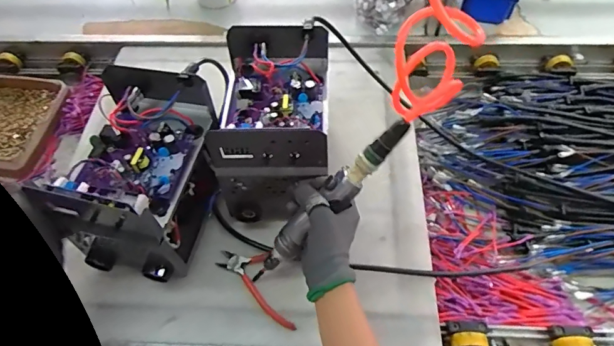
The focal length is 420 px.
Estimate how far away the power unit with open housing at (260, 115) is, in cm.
63.5
